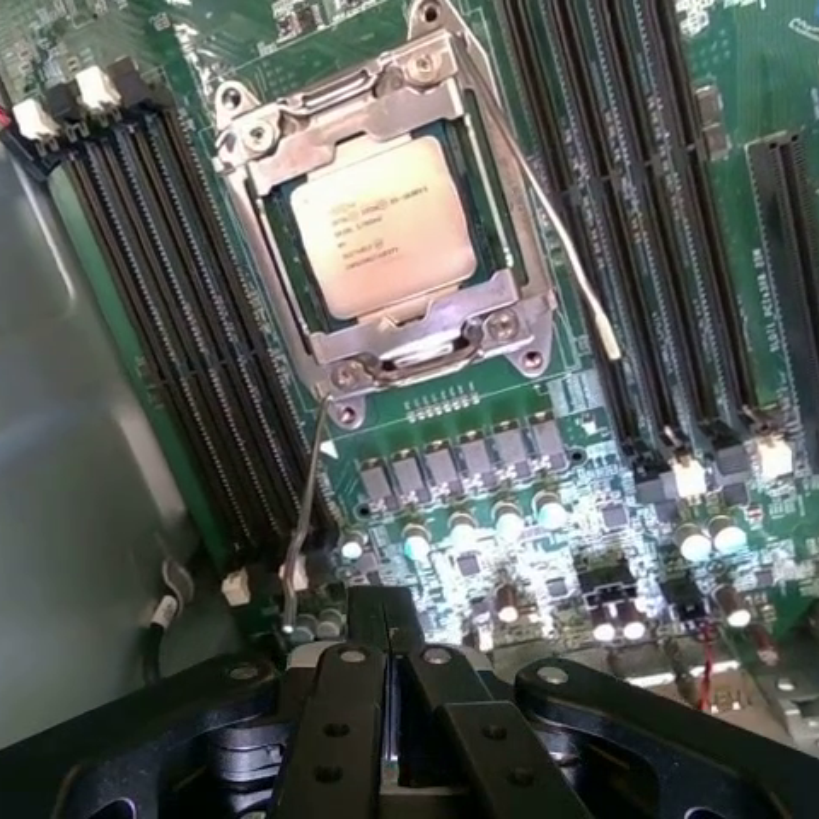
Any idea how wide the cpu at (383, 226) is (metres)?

Looks like 0.043 metres.

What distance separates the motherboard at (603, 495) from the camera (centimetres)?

The depth is 19.8 centimetres.

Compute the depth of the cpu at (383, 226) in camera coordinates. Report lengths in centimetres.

About 17.8 centimetres from the camera.

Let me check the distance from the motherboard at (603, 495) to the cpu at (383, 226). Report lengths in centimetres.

Roughly 10.2 centimetres.

